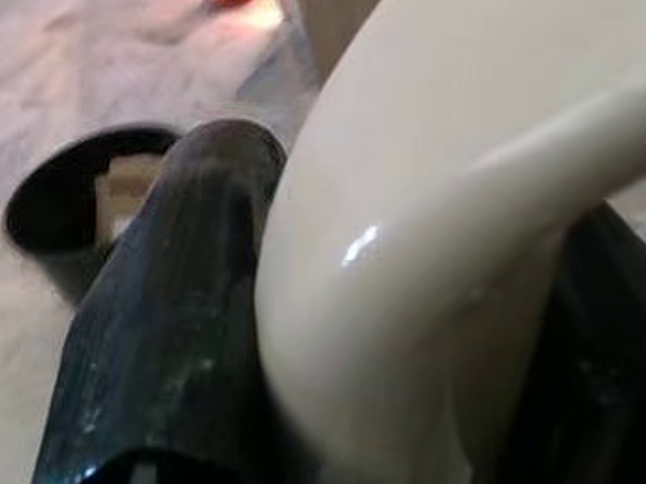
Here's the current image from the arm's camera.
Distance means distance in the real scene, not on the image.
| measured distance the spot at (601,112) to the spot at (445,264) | 2 centimetres |
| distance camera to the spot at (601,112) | 6 centimetres |
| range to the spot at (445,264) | 7 centimetres |
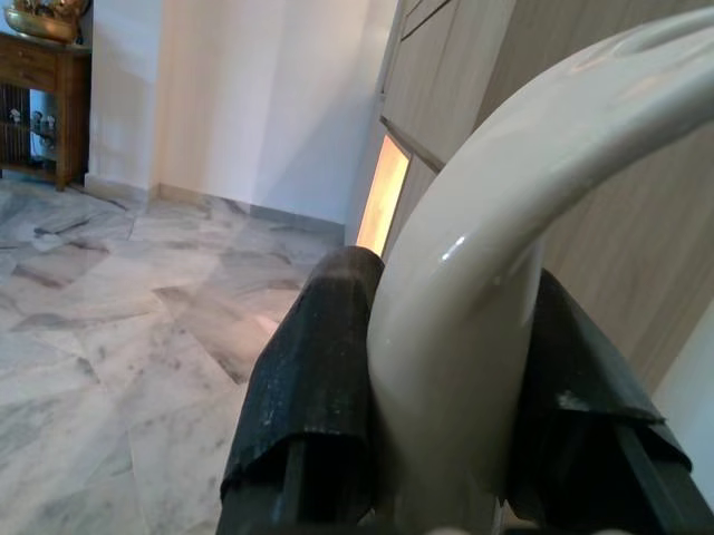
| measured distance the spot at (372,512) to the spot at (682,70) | 7 centimetres |
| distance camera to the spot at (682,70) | 6 centimetres |
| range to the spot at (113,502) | 89 centimetres |
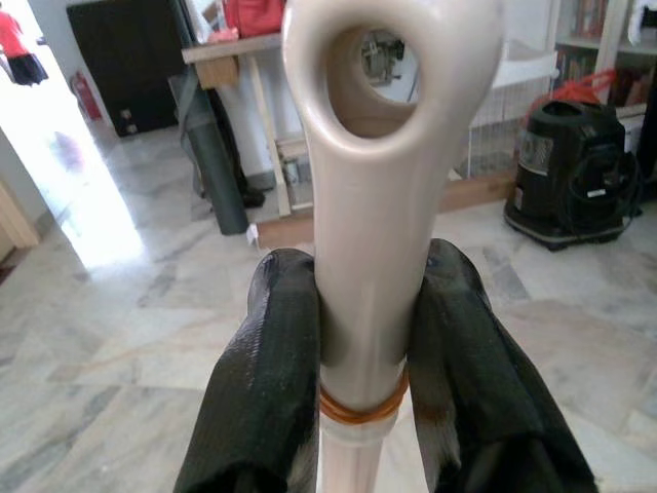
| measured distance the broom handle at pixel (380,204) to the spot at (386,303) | 2 centimetres |
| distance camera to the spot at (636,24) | 116 centimetres |
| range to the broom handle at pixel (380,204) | 6 centimetres |
